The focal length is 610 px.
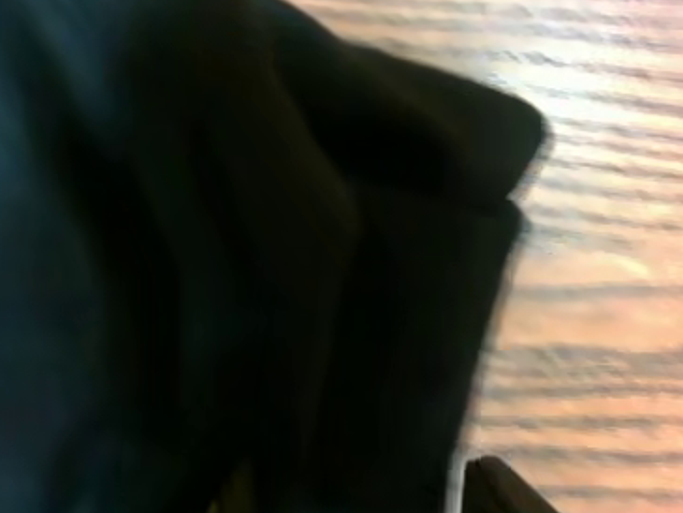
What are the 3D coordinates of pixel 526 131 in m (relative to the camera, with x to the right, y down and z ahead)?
(0.036, -0.024, 0.117)

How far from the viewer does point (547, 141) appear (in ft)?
0.389

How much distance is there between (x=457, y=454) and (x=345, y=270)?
46mm

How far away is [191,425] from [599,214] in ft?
0.305

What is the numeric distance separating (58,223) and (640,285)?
0.118m

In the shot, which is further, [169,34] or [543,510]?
[169,34]

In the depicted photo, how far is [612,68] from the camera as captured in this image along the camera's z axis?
0.379 feet

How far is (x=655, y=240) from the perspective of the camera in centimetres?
11.9

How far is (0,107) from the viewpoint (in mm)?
121

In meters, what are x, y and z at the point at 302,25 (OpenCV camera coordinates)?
(-0.007, -0.044, 0.116)

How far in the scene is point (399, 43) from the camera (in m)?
0.119

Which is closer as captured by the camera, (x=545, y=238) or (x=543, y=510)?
(x=543, y=510)

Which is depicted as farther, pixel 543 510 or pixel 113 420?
pixel 113 420

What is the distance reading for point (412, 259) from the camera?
4.70 inches

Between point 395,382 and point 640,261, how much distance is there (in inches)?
2.16

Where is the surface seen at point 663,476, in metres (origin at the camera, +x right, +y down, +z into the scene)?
(0.068, 0.046, 0.125)

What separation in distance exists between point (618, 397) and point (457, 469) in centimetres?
3.7

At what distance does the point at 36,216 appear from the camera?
4.87 inches

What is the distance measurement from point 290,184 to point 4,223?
0.198 ft

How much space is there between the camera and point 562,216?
0.394 feet

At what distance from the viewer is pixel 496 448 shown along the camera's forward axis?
0.128 metres

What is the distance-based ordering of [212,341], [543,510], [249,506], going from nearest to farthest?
[543,510] < [249,506] < [212,341]

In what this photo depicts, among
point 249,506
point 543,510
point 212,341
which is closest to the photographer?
point 543,510
